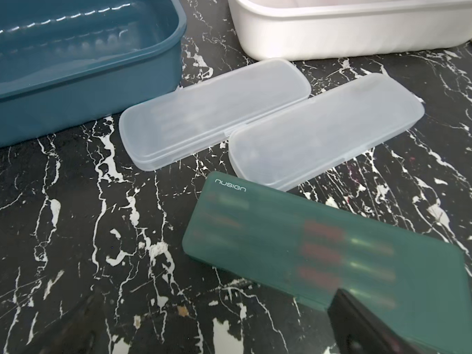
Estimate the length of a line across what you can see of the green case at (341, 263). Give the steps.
Physical size: about 7.0 cm
Edge pixels: (327, 307), (358, 215)
Apparent size = sqrt((358 - 327)^2 + (307 - 215)^2) = 97 px
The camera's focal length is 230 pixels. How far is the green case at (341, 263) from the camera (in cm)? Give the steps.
Distance = focal length * physical size / apparent size = 230 * 7.0 / 97 = 16.6 cm
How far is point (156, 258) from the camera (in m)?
0.191
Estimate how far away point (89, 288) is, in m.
0.180
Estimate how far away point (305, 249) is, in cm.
17.3
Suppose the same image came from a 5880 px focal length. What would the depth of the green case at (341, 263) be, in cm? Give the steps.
Distance = focal length * physical size / apparent size = 5880 * 7.0 / 97 = 424.3 cm
